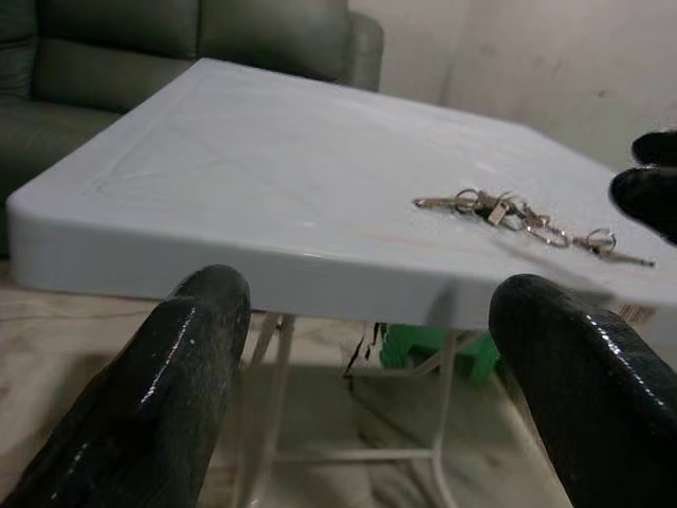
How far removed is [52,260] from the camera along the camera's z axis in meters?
0.22

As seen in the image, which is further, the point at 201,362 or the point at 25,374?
the point at 25,374

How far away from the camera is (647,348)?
0.226 ft

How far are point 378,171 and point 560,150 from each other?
1.843 ft

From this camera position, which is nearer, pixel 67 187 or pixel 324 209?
pixel 67 187

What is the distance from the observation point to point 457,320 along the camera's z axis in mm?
287

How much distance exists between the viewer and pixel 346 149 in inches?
18.56

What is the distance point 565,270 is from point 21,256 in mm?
344

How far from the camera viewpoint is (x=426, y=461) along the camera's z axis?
1.02 metres

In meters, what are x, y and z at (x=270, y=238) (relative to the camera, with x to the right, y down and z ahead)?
(-0.043, -0.010, 0.254)

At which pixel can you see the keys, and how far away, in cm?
(508, 210), 37.5 cm

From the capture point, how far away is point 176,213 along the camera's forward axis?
25.3 centimetres

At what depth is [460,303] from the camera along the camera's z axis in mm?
282

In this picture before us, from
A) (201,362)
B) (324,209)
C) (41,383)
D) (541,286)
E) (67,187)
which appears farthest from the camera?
(41,383)

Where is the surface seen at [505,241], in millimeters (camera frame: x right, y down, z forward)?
(126, -10, 338)

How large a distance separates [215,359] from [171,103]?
18.67 inches

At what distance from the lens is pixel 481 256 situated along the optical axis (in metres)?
0.30

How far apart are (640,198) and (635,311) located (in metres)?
0.18
